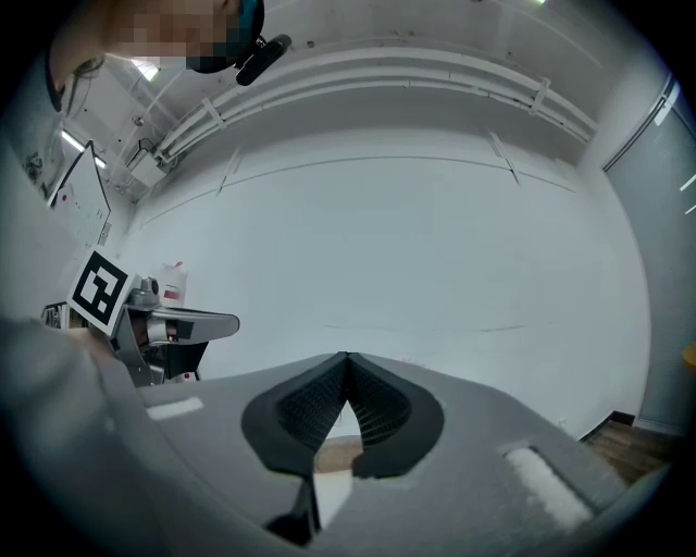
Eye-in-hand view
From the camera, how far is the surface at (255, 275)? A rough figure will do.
0.87 m
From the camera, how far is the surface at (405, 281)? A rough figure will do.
0.73 m
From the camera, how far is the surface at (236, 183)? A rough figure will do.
1.13 m
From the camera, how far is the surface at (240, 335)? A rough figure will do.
0.80 m
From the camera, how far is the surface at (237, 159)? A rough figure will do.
1.28 m
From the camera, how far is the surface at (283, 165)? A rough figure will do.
1.06 m
